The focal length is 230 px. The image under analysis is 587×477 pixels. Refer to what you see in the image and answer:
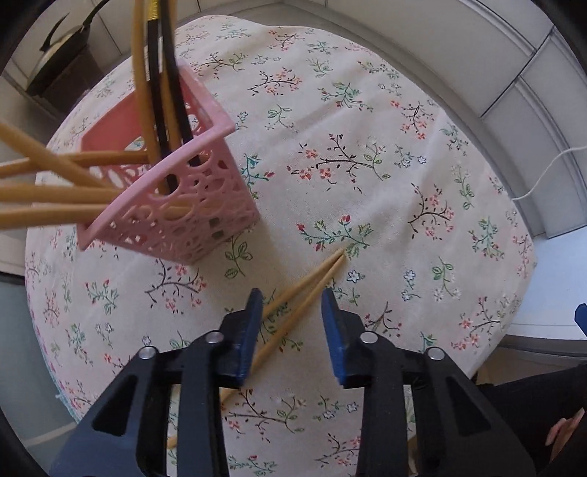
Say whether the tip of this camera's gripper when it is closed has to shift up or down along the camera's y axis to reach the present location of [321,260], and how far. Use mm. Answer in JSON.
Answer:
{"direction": "up", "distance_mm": 20}

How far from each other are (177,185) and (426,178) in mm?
189

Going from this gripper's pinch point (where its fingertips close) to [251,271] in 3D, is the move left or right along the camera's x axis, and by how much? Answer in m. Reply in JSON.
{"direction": "left", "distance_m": 0.029}

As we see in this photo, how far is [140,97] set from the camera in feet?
0.255

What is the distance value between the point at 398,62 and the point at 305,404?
940 mm

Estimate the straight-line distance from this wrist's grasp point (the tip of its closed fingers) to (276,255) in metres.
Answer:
0.038

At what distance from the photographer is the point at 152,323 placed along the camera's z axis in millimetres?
146

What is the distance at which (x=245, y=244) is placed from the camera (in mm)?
160

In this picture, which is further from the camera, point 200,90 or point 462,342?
point 462,342

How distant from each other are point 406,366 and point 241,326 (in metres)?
0.068

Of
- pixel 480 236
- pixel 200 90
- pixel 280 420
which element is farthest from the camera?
pixel 480 236

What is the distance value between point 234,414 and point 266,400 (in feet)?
0.100

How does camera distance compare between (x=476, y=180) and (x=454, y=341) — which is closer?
(x=454, y=341)

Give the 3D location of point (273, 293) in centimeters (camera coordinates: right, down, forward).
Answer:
(-1.3, 3.7, 15.3)

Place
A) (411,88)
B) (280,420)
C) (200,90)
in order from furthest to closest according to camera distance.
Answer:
(411,88) > (280,420) > (200,90)

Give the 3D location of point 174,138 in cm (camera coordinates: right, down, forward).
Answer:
(-6.3, -5.3, 9.9)

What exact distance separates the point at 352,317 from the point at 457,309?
0.125m

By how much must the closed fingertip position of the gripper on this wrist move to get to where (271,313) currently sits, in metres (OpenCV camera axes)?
(-0.015, 0.016, 0.018)

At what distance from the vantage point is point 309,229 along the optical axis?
16.1cm

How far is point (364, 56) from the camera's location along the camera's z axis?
20.6cm

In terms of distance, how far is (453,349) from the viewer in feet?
0.454

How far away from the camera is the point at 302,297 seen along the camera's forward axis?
0.495 ft

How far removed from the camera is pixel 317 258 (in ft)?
0.515

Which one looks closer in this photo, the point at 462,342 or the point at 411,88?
the point at 462,342

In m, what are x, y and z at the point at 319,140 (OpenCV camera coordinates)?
(0.022, -0.083, 0.177)

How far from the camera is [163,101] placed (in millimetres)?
85

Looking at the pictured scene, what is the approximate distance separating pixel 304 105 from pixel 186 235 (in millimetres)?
157
